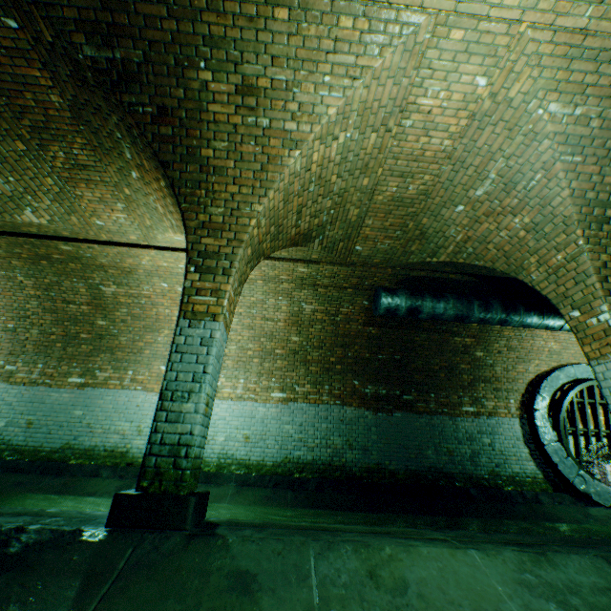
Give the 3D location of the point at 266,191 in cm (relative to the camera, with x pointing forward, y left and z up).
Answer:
(364, 46, 136)

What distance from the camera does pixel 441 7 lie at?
2.77m

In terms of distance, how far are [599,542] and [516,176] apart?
4.14m

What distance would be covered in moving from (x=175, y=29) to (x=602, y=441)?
11611 millimetres

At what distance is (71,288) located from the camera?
24.8 ft

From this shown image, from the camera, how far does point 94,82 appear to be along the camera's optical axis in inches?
134

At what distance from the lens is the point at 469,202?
4.65 m

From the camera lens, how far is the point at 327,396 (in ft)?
25.8

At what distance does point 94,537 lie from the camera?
218 cm

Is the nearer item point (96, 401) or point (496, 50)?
point (496, 50)

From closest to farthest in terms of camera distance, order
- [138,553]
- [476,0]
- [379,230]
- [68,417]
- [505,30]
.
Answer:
[138,553]
[476,0]
[505,30]
[379,230]
[68,417]

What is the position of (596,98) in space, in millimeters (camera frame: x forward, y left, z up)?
(3324, -3163, 2249)

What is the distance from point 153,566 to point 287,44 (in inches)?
179

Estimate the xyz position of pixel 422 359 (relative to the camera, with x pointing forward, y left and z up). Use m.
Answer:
(8.27, -3.17, -1.46)

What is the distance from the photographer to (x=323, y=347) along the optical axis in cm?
814

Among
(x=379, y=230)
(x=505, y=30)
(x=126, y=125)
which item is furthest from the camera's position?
(x=379, y=230)

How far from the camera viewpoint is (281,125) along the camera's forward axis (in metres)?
3.47

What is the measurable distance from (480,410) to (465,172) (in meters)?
6.40

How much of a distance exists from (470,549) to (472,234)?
14.1 ft

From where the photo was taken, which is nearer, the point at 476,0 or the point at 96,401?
the point at 476,0

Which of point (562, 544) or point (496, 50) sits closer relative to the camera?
point (562, 544)

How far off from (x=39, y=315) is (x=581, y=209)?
36.3ft

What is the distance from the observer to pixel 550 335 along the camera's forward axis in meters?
8.23
